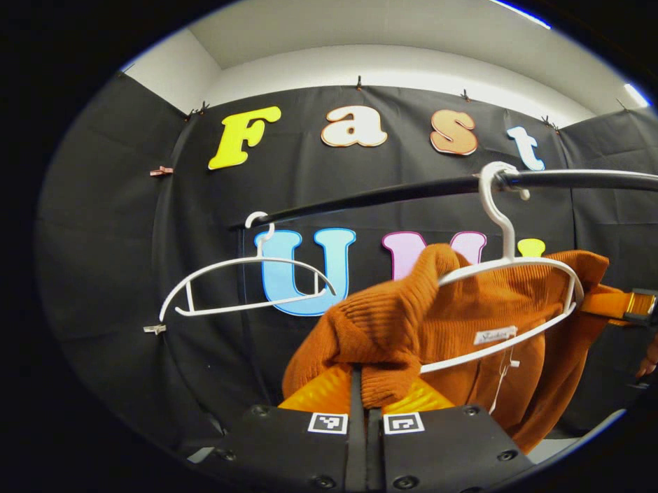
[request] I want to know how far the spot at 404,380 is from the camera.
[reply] about 0.090 metres
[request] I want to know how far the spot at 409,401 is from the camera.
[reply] about 0.074 metres
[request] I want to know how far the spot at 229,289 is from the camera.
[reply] about 0.750 metres
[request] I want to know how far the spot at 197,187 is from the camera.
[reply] about 0.776 metres
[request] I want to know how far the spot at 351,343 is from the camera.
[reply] about 0.115 metres
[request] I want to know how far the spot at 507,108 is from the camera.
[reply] about 0.678 metres
